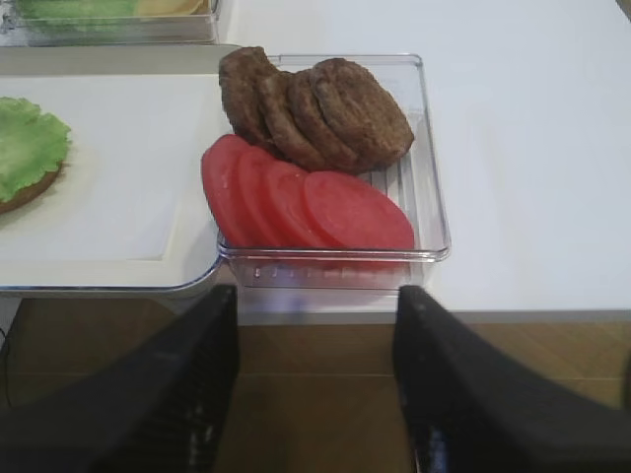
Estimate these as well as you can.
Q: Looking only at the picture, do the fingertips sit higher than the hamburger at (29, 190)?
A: no
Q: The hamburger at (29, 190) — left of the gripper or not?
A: yes
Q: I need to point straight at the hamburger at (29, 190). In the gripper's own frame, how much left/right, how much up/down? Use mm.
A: left: 200, down: 36
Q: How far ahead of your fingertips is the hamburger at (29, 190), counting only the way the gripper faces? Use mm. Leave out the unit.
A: 220
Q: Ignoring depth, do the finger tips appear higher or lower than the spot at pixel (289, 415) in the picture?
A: higher
